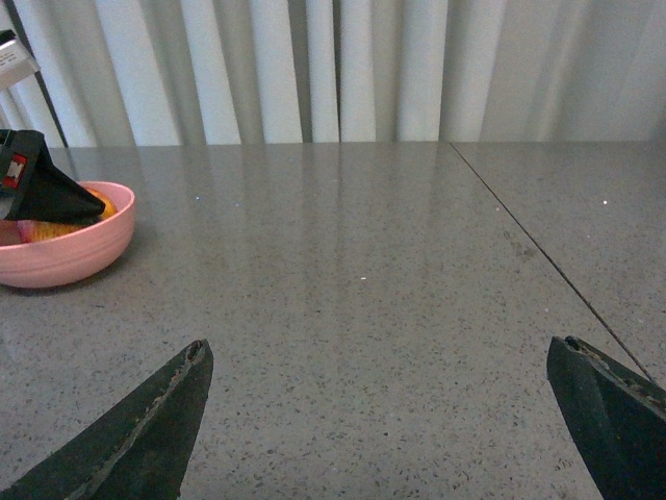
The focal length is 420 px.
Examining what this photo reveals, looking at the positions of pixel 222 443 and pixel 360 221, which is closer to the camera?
pixel 222 443

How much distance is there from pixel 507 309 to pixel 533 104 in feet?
1.80

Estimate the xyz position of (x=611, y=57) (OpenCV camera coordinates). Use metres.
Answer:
(0.454, -0.323, 0.671)

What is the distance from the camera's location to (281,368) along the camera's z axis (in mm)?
262

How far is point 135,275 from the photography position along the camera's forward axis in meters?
0.35

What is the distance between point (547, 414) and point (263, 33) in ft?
2.09

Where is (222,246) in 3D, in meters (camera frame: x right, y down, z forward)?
(-0.108, -0.008, 0.401)

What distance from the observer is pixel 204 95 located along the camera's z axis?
0.68 metres

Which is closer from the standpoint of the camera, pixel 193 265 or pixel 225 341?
pixel 225 341

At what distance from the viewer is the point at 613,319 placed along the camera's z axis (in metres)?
0.30

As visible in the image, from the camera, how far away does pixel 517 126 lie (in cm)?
73.2

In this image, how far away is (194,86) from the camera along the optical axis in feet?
2.29

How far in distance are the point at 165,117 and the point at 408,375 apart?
632mm

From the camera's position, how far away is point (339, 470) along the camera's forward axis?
8.03 inches

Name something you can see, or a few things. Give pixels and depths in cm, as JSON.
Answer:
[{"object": "bowl", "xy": [62, 251], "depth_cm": 29.8}]

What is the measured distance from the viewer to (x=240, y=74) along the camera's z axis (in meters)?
0.69

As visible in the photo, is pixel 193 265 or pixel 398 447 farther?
pixel 193 265

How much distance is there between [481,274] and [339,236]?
140 millimetres
